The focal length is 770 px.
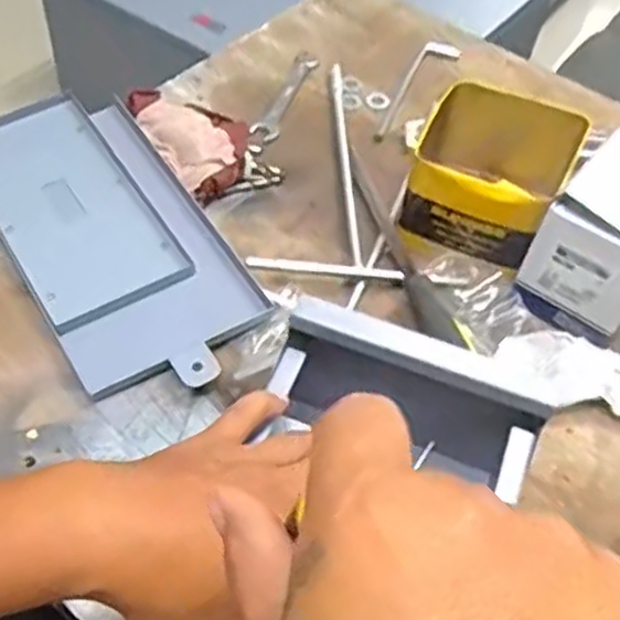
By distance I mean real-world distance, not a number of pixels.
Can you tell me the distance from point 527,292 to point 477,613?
1.601ft

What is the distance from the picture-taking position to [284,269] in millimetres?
627

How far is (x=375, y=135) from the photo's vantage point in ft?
2.493

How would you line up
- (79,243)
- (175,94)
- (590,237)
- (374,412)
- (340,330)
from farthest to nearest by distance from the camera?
(175,94)
(79,243)
(590,237)
(340,330)
(374,412)

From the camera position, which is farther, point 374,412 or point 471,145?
point 471,145

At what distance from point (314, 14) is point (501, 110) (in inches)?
10.27

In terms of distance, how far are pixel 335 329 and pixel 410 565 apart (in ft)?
0.977

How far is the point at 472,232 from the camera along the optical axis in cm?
65.4

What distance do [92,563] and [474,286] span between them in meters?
0.420

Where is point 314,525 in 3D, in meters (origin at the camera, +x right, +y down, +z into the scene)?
(0.001, 0.054, 0.188)

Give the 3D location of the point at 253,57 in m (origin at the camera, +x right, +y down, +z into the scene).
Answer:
(-0.062, -0.259, 0.828)

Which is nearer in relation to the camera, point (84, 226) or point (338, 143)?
point (84, 226)

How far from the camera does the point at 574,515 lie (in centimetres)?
53.6

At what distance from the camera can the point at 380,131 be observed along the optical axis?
76.3 cm

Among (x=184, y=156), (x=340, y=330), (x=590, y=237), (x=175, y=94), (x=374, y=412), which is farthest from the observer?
(x=175, y=94)

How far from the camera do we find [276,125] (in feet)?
2.490

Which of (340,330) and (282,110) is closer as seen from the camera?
(340,330)

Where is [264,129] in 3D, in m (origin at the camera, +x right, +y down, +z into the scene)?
(-0.045, -0.168, 0.749)

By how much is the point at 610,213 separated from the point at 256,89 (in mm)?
395

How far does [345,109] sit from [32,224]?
12.75 inches

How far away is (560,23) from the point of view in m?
2.714

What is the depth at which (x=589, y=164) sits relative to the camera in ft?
1.900

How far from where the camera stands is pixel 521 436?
44.7 centimetres
